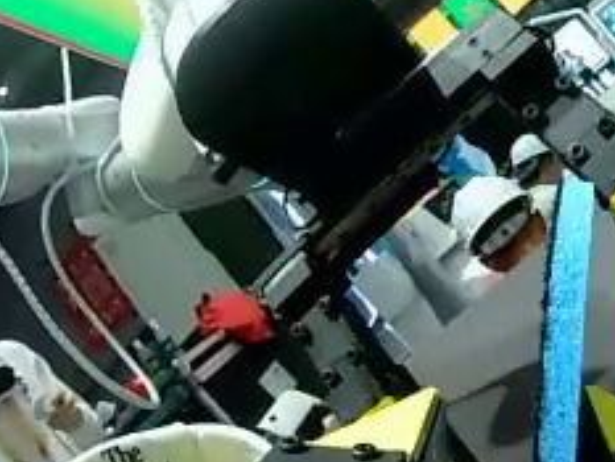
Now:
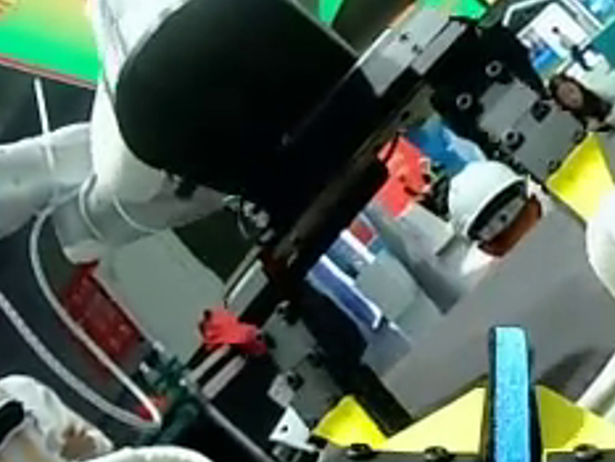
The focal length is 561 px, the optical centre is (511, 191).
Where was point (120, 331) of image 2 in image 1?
[113, 305]
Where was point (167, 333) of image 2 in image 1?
[161, 313]
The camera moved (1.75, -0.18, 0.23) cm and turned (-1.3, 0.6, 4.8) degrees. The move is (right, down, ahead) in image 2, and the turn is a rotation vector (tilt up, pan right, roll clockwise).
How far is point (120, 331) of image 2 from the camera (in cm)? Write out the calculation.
Same point in image 1: (113, 305)
Lens distortion: too large to triangulate
Depth by eye ≈ 404.5 cm
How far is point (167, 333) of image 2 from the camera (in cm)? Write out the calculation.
Same point in image 1: (161, 313)
Lens distortion: too large to triangulate
Depth by eye ≈ 414.7 cm
